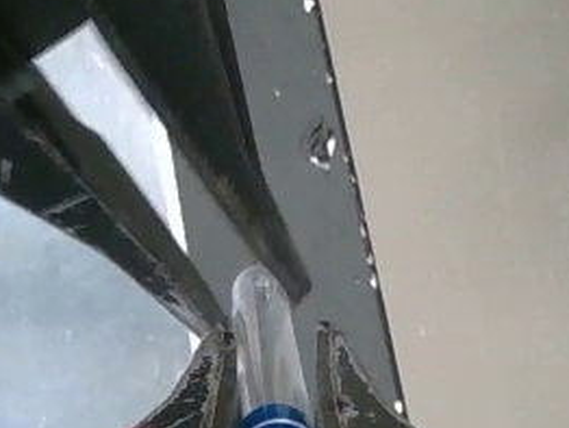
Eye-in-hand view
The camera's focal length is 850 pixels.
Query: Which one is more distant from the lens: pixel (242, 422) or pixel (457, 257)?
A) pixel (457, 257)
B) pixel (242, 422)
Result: A
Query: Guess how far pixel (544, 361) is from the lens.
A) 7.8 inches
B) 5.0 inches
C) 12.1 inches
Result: C
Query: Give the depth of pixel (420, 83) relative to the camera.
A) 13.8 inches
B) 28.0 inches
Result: A
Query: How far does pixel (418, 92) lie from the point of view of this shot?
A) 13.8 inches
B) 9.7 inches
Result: A
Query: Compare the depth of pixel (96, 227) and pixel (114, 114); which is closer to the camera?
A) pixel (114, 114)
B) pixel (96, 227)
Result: B
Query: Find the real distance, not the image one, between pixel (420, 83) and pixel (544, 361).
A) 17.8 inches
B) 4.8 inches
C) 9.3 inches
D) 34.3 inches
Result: B
